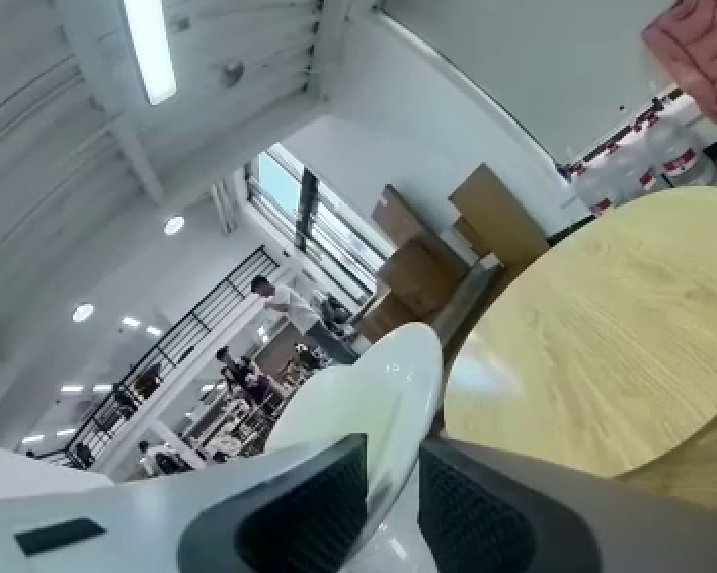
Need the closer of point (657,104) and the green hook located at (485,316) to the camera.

no green hook in view

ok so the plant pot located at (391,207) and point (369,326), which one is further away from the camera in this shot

not found

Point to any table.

(636,329)

